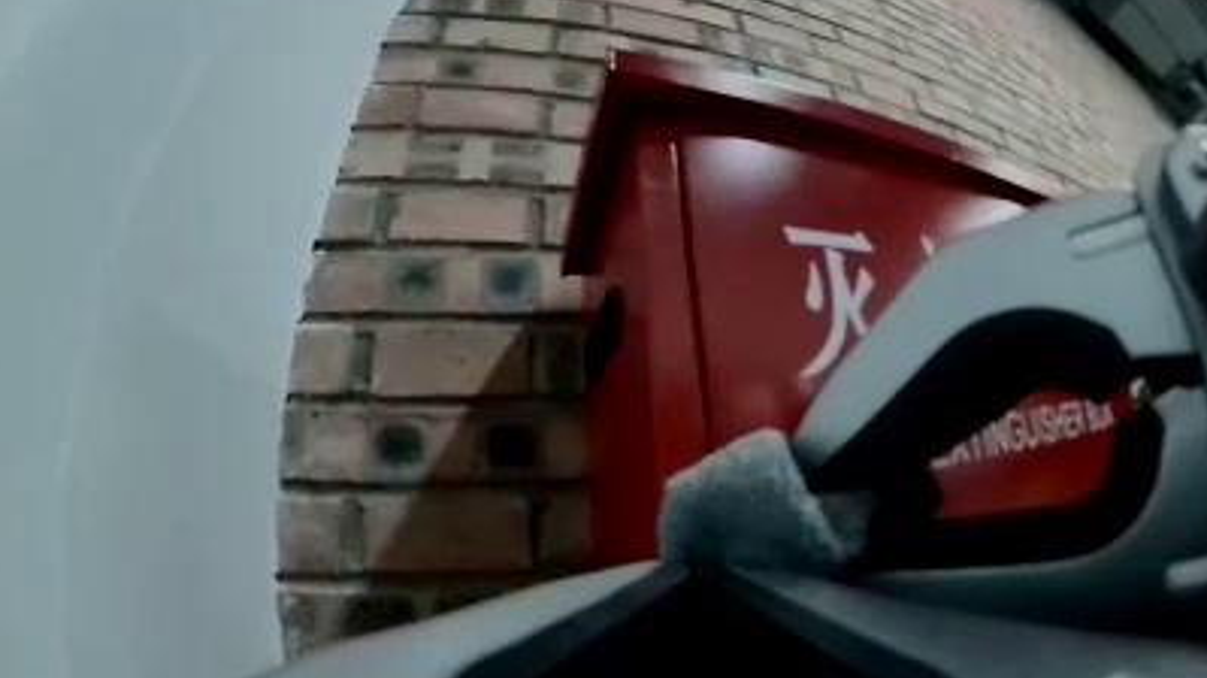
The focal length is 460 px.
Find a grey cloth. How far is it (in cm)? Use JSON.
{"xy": [745, 503], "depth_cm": 9.4}
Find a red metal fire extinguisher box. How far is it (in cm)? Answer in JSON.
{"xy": [745, 225], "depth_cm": 16.4}
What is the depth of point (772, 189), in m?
0.17
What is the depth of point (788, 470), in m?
0.09
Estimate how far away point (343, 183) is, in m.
0.32
